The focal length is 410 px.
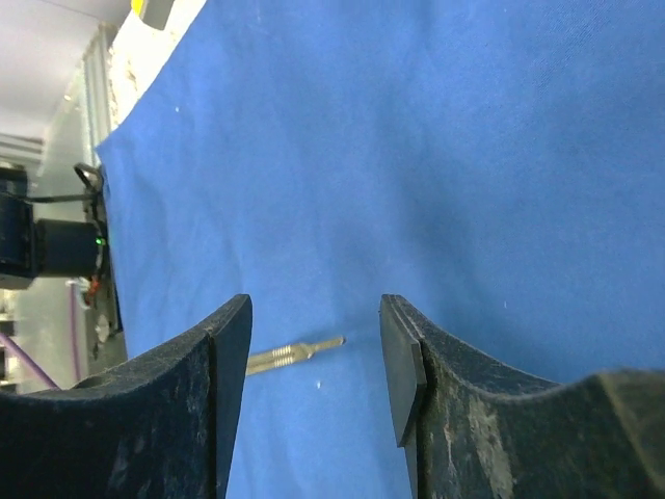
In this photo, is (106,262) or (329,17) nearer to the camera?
(329,17)

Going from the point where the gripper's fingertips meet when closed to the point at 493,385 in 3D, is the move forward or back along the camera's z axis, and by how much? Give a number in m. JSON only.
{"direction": "back", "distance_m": 0.082}

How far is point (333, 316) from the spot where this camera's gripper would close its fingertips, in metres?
0.070

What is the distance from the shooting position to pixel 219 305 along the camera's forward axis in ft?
0.958

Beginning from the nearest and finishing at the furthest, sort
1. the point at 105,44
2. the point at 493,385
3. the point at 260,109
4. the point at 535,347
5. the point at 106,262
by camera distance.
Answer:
the point at 493,385 → the point at 535,347 → the point at 260,109 → the point at 106,262 → the point at 105,44

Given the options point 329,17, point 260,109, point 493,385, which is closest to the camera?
point 493,385

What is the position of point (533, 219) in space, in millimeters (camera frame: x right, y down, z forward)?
(75, -12, 154)

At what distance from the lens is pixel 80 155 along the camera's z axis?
1.781 ft

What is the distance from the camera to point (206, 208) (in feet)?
1.012

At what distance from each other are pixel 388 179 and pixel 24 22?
0.549 metres

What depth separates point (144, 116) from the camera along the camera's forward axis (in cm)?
39.5

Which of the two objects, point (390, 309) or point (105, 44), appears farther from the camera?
point (105, 44)

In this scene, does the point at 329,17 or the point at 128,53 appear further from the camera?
the point at 128,53

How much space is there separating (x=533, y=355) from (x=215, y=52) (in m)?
0.301

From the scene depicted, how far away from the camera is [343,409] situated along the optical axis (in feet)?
0.684

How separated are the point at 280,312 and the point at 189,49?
246mm

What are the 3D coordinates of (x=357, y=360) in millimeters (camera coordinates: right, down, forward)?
(12, 54, 205)

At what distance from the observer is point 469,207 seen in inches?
6.74

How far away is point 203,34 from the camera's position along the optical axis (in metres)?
0.328

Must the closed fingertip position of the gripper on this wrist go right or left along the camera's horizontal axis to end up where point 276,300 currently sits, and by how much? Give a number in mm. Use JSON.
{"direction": "left", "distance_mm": 28}

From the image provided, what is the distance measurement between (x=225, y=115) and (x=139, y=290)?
192mm

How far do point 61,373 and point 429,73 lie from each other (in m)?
0.611

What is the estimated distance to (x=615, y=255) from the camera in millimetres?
136

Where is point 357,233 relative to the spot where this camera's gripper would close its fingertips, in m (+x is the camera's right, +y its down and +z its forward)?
(0.019, -0.027, 0.060)

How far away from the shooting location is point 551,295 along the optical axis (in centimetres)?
14.9

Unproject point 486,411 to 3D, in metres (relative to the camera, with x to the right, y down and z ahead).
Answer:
(0.019, 0.020, 0.051)

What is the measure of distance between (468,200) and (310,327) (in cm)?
11.0
